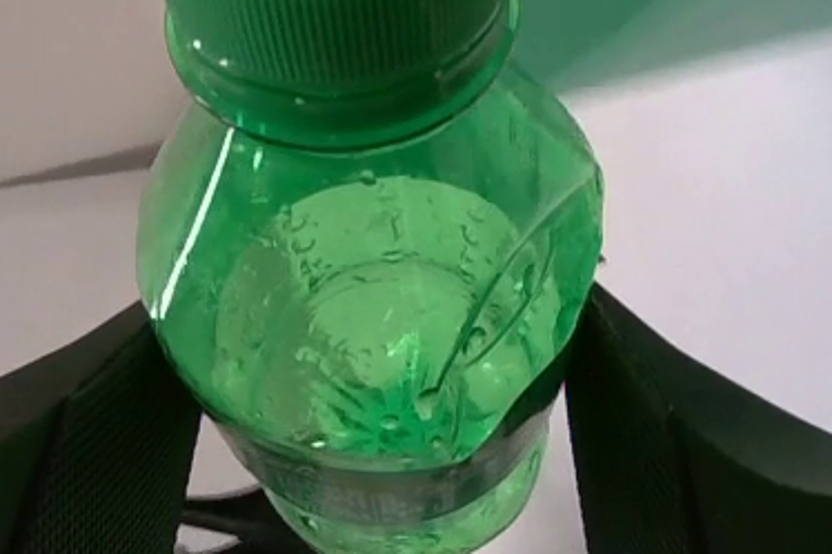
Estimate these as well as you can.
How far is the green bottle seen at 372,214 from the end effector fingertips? 5.6 cm
